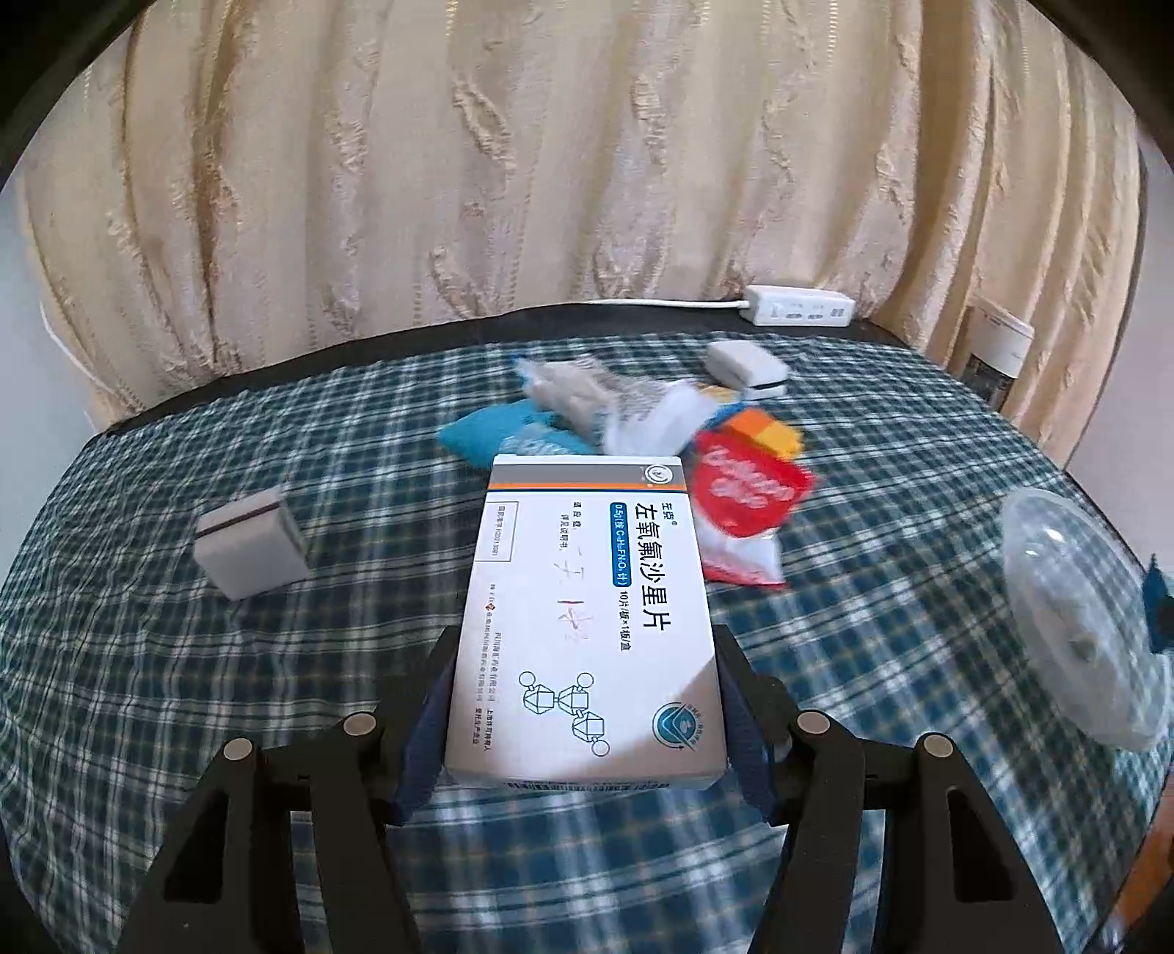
Depth of the flat cardboard medicine box from the viewer (cm)?
Answer:
10.9
Depth to the white power strip, please. (Unit: cm)
Answer:
48.7
Tell me the distance between the camera and the cream curtain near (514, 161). (Unit: cm)
Answer:
32.8
teleop here, will the flat cardboard medicine box fit between the pads at 5 centimetres open? Reply YES or NO.
Answer:
NO
Work out how far the checked cloth is from the camera's viewpoint. (Unit: cm)
Answer:
14.5
